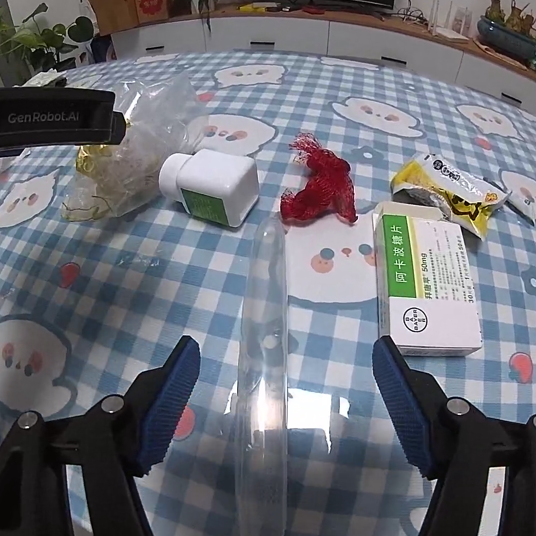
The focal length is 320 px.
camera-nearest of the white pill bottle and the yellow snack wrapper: the white pill bottle
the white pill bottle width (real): 51 mm
